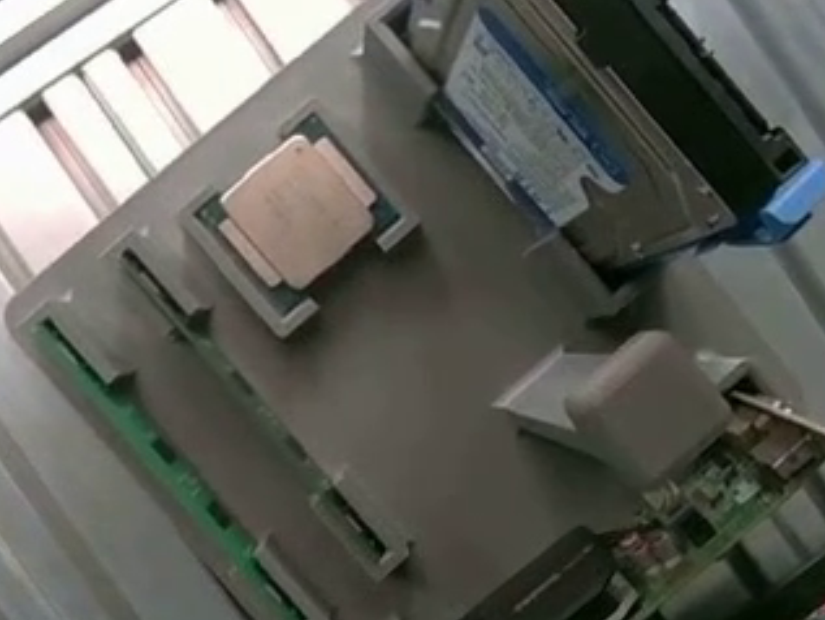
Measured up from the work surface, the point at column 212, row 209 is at 2 cm.
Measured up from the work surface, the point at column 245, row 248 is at 2 cm.
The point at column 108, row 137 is 0 cm above the work surface.
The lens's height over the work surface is 38 cm.
